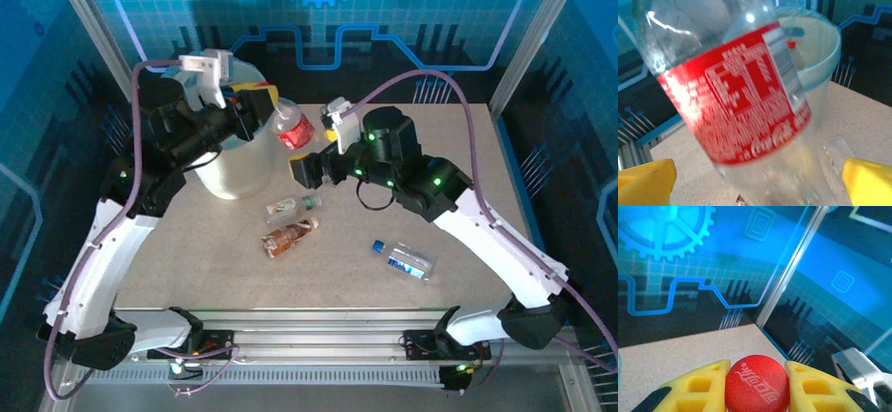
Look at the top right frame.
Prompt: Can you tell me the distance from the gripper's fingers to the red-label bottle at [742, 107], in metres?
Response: Looks like 0.047 m.

